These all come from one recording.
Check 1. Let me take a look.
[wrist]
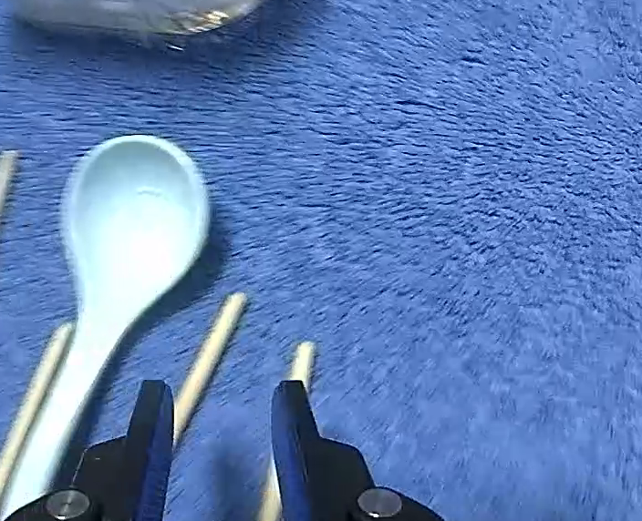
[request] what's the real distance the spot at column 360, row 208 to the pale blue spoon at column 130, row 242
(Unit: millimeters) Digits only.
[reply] 72
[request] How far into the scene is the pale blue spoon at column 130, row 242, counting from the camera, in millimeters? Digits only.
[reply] 166
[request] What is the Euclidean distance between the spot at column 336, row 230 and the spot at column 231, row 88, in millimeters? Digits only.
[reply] 69
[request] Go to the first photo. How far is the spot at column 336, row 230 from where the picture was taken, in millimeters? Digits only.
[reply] 173
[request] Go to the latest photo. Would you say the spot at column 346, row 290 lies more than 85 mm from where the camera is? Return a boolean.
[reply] True
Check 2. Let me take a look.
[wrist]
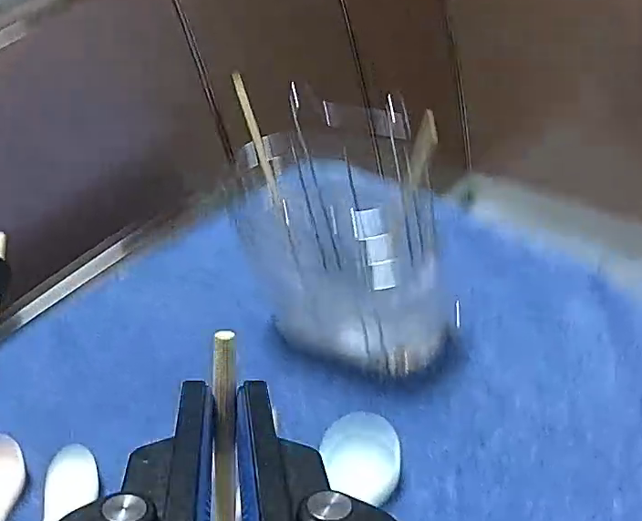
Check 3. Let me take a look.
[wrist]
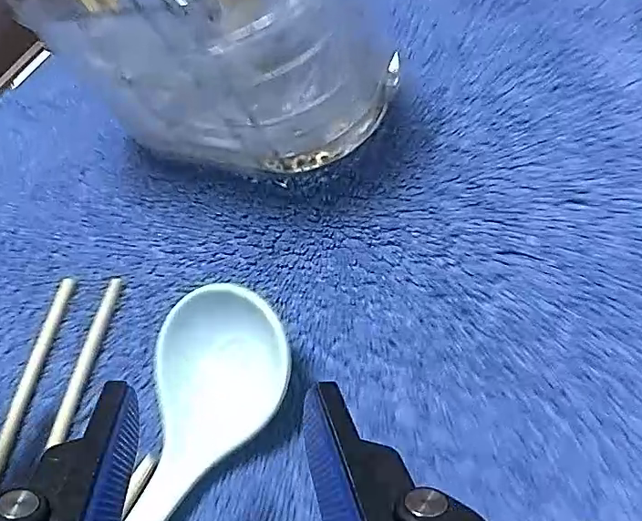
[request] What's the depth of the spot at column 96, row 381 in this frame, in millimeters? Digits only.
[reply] 204
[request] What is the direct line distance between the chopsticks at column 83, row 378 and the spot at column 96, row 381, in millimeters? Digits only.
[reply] 5
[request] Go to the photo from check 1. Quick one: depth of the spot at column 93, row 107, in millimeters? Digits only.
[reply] 202
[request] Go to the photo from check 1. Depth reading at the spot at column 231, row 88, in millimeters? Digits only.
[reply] 197
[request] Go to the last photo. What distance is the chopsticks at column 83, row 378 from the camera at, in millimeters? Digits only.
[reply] 203
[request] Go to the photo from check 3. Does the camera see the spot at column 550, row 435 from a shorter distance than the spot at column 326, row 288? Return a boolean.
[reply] True
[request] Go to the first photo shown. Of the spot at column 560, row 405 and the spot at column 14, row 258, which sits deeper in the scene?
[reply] spot at column 14, row 258
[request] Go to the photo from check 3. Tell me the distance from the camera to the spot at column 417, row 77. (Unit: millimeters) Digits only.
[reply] 238
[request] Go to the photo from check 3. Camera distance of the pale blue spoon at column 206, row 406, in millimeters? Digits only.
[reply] 172
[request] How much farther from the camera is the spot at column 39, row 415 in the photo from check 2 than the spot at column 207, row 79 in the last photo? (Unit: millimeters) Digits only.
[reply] 220
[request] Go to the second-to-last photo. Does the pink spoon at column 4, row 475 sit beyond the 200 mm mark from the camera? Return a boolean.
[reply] True
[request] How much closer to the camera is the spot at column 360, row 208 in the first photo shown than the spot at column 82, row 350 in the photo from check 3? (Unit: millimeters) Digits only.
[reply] 34
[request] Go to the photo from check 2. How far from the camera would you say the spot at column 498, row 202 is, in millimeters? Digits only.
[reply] 1266
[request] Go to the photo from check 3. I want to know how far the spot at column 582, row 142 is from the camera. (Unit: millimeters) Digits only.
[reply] 193
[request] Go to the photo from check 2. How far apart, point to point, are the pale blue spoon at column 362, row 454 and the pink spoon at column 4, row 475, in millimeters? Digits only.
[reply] 261
